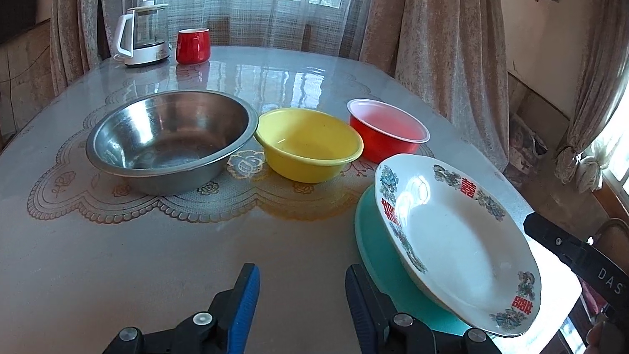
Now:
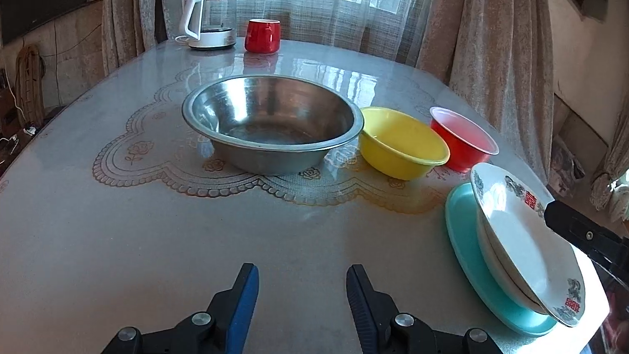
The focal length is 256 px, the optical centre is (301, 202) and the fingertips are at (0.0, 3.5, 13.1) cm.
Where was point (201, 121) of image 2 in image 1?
[104, 153]
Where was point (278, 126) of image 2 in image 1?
[186, 141]
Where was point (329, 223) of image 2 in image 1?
[221, 240]
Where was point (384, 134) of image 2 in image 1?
[293, 136]
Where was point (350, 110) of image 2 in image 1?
[247, 117]
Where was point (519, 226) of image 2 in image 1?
[452, 219]
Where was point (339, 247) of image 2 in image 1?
[228, 265]
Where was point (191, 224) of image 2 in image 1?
[98, 251]
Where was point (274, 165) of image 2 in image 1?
[170, 185]
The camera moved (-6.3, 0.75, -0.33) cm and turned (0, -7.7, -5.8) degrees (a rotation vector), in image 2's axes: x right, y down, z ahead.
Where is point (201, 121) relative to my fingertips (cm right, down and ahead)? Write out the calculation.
Same point in image 1: (104, 153)
Lens distortion: too large to triangulate
Depth by eye ≈ 21.6 cm
Right of the camera ≈ -9.2 cm
Down from the camera ≈ -7.5 cm
From the fingertips = (right, down, depth) − fingertips = (-9.2, -7.5, 21.6) − (0.0, 3.5, 13.1) = (-9.2, -11.0, 8.5) cm
Between the fingers? no
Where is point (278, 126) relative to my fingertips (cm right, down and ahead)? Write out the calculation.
Same point in image 1: (186, 141)
Lens distortion: too large to triangulate
Depth by eye ≈ 29.0 cm
Right of the camera ≈ -2.7 cm
Down from the camera ≈ -8.9 cm
From the fingertips = (right, down, depth) − fingertips = (-2.7, -8.9, 29.0) − (0.0, 3.5, 13.1) = (-2.7, -12.4, 15.9) cm
Between the fingers? no
